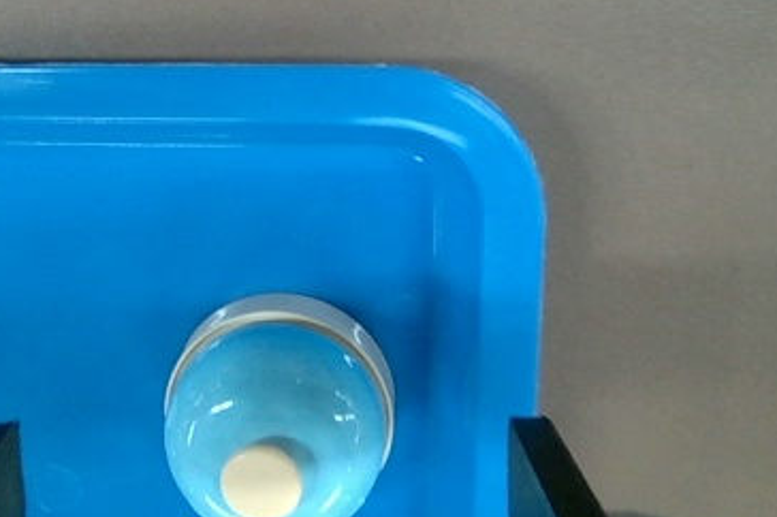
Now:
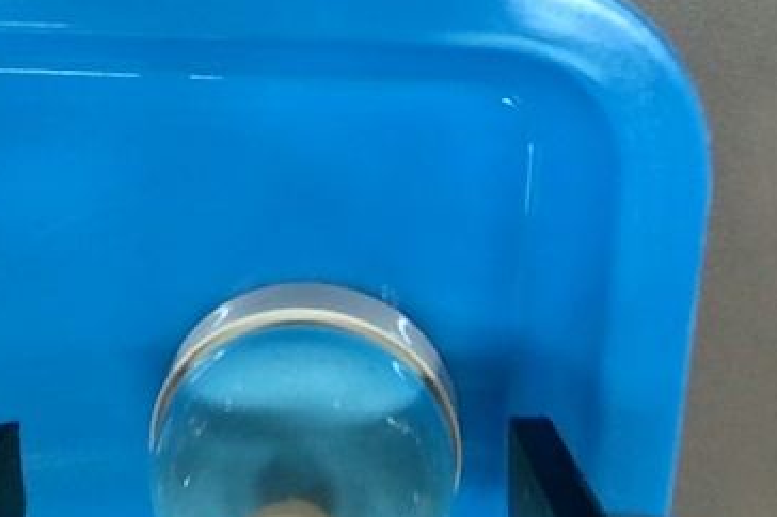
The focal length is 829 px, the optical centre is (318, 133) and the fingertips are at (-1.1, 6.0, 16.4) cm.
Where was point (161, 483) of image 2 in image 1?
[171, 440]
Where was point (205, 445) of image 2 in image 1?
[202, 412]
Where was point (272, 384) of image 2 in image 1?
[249, 366]
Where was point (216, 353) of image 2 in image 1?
[212, 344]
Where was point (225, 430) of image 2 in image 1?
[215, 401]
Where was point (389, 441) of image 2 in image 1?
[334, 404]
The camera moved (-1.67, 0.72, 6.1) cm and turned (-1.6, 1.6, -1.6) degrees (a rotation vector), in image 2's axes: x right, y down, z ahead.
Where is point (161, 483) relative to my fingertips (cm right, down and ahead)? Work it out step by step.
Same point in image 1: (171, 440)
Lens distortion: small
Corrected for the turn = (171, 440) rotated by (1.6, -1.6, 1.6) degrees = (140, 411)
Disparity in y = 411 − 483 = -72 px
Pixels from centre = 411 − 133 = 278 px
Depth = (focal length × move down − pixels from centre × move ahead) ÷ disparity = (829 × 0.72 − 278 × 6.1) ÷ (-72) = (596.88 − 1695.8) ÷ (-72) = -1098.92 ÷ (-72) = 15.3 cm
Right of the camera = (x − centre x) × depth ÷ focal length = (161 − 318) × 15.3 ÷ 829 = -2.9 cm
Down from the camera = (y − centre y) × depth ÷ focal length = (483 − 133) × 15.3 ÷ 829 = 6.5 cm
From the fingertips = (right, down, depth) − fingertips = (-2.9, 6.5, 15.3) − (-1.1, 6.0, 16.4) = (-1.8, 0.5, -1.1) cm
Between the fingers? yes
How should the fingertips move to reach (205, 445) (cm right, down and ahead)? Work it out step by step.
Same point in image 1: (202, 412)
Lens distortion: small
Corrected for the turn = (202, 412) rotated by (1.6, -1.6, 1.6) degrees = (172, 384)
Disparity in y = 384 − 445 = -61 px
Pixels from centre = 384 − 133 = 251 px
Depth = (focal length × move down − pixels from centre × move ahead) ÷ disparity = (829 × 0.72 − 251 × 6.1) ÷ (-61) = (596.88 − 1531.1) ÷ (-61) = -934.22 ÷ (-61) = 15.3 cm
Right of the camera = (x − centre x) × depth ÷ focal length = (205 − 318) × 15.3 ÷ 829 = -2.1 cm
Down from the camera = (y − centre y) × depth ÷ focal length = (445 − 133) × 15.3 ÷ 829 = 5.8 cm
From the fingertips = (right, down, depth) − fingertips = (-2.1, 5.8, 15.3) − (-1.1, 6.0, 16.4) = (-1.0, -0.2, -1.1) cm
Between the fingers? yes
